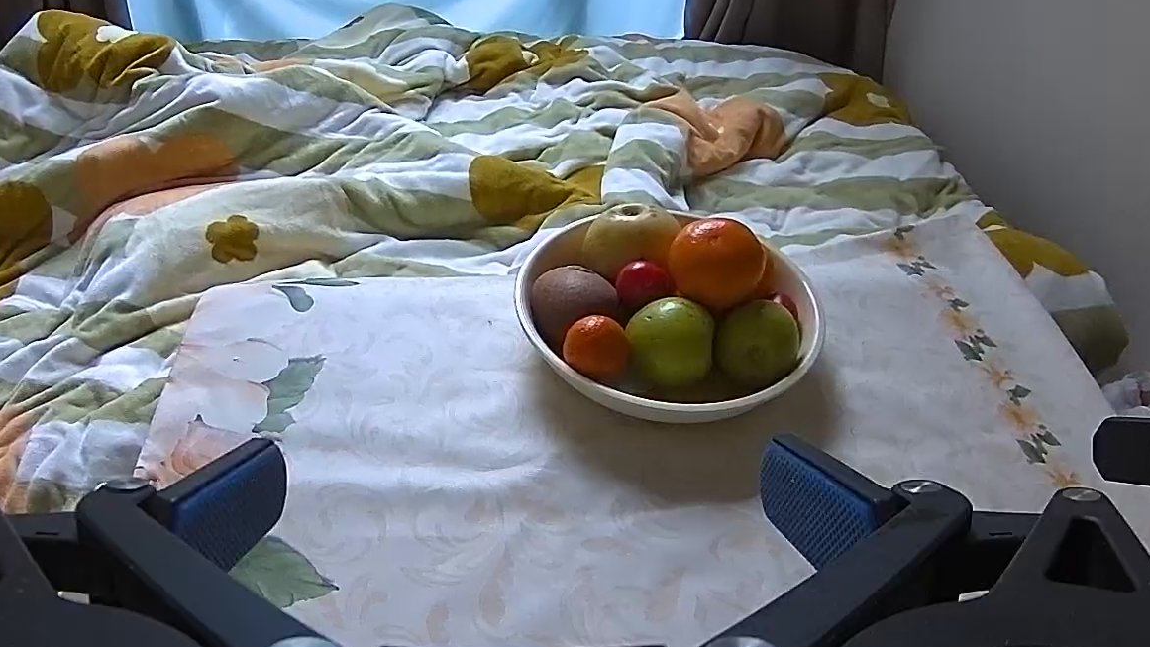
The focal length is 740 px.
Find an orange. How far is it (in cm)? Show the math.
Pixel: (716, 257)
Edges: (674, 240), (759, 283)
Apparent size = sqrt((759 - 674)^2 + (283 - 240)^2) = 95 px
Actual size ≈ 5.7 cm
Depth = focal length * actual size / apparent size = 740 * 5.7 / 95 = 44.4 cm
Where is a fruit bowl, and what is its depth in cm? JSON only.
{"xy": [705, 404], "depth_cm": 38.5}
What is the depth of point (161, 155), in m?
0.919
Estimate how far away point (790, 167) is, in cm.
104.1
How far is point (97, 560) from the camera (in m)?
0.082
